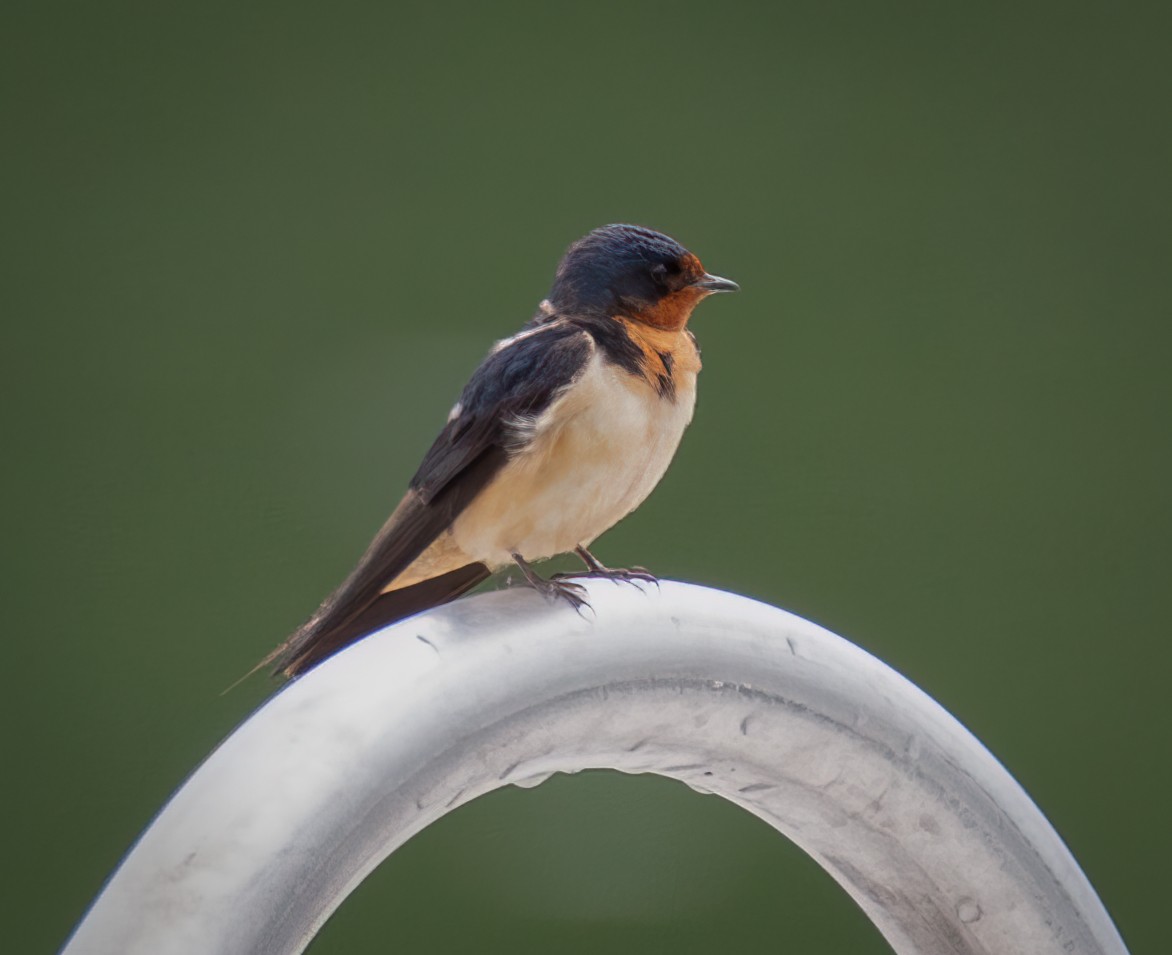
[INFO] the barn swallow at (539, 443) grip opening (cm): 5.6
